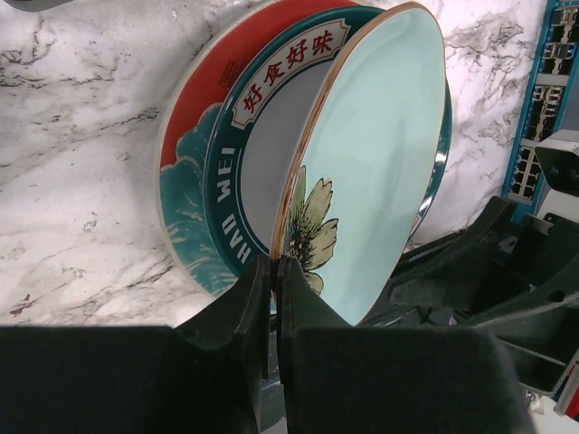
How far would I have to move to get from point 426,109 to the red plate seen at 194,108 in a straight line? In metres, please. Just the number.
0.144
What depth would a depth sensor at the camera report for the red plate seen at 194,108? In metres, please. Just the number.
0.181
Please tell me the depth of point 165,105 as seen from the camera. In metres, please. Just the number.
0.197
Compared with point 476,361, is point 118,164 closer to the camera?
No
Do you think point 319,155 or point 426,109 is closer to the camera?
point 319,155
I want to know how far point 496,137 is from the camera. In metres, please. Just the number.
0.384
